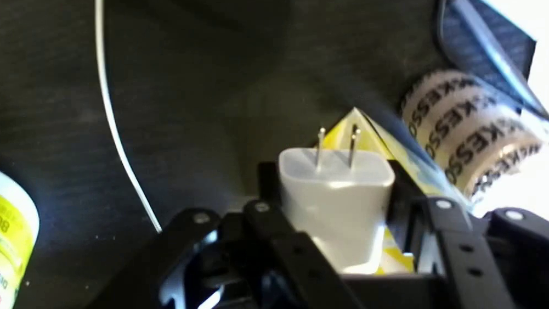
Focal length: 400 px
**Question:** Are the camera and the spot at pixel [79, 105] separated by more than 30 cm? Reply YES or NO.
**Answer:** NO

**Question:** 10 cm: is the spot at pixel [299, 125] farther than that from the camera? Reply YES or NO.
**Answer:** YES

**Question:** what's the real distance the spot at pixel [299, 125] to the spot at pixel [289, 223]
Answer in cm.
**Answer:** 16.1

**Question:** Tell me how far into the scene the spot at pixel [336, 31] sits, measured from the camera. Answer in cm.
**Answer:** 23.7

